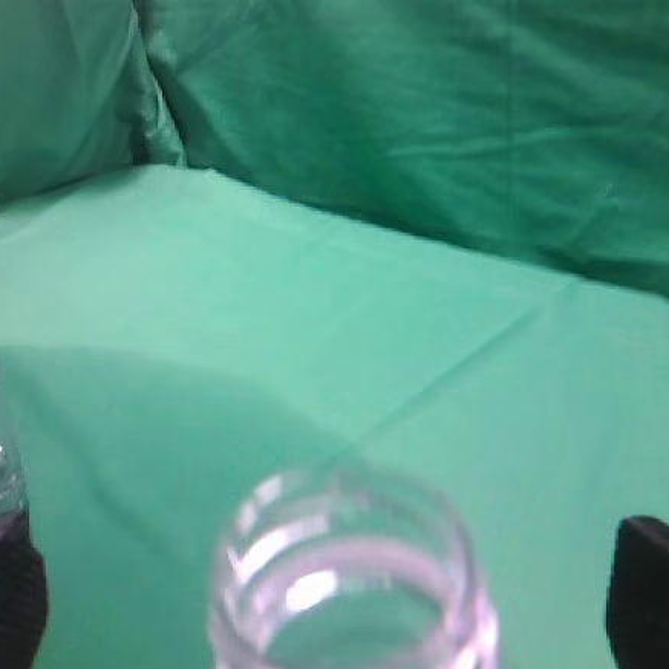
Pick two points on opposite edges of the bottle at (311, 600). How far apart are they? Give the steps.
Physical size ≈ 12.0 cm
Edges: (210, 600), (490, 600)
Size in the image = 490 - 210 = 280 px
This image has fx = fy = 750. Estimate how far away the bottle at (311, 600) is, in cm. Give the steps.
Depth = focal length · physical size / size in the image = 750 · 12.0 / 280 = 32.1 cm
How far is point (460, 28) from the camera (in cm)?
53.5
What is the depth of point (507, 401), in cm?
44.4
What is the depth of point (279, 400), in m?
0.480
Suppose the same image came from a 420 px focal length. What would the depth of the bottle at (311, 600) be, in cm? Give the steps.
Depth = focal length · physical size / size in the image = 420 · 12.0 / 280 = 18.0 cm
